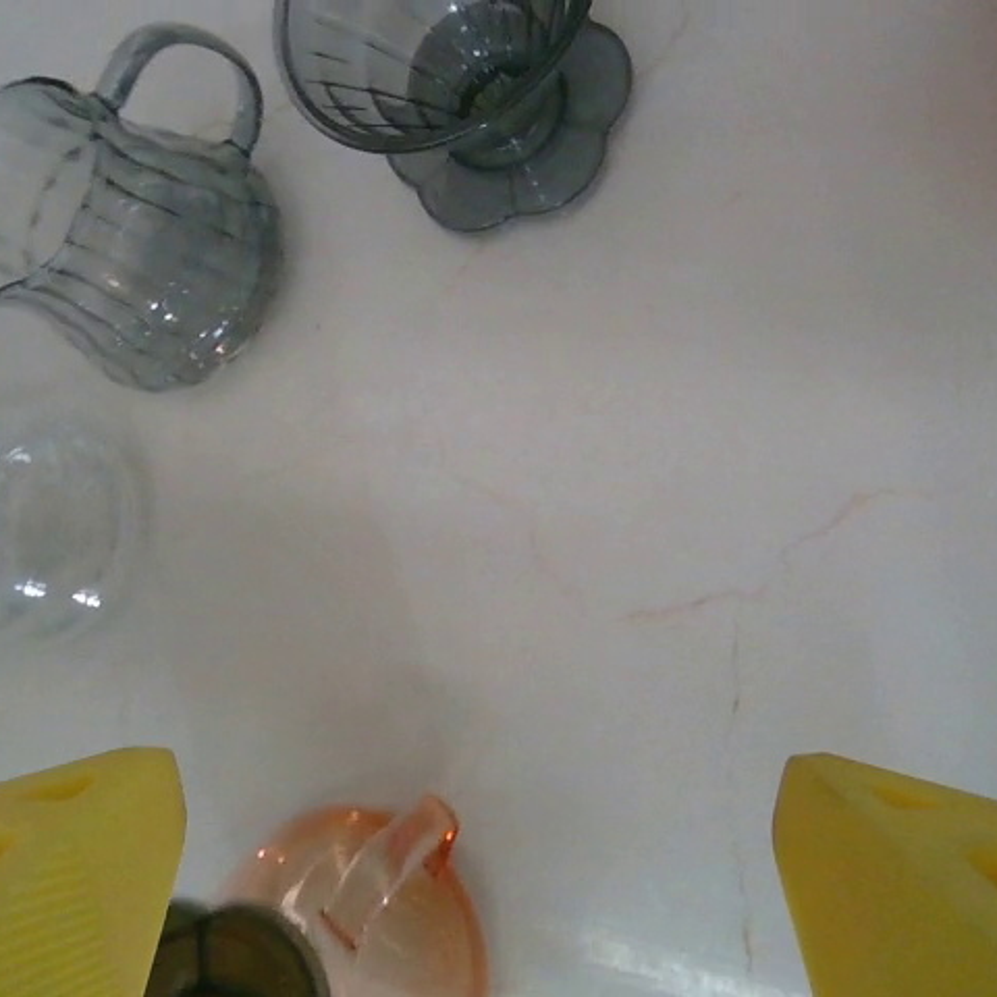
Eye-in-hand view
Q1. If the photo is trimmed a little at a time from the top, which of the orange dripper located at (370, 914) or the handle located at (248, 100) gets cut off first? Return JSON.
A1. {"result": "the handle"}

Q2. If the robot kept only the left half of the image, would the handle located at (248, 100) still be visible? Return JSON.
A2. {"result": "yes"}

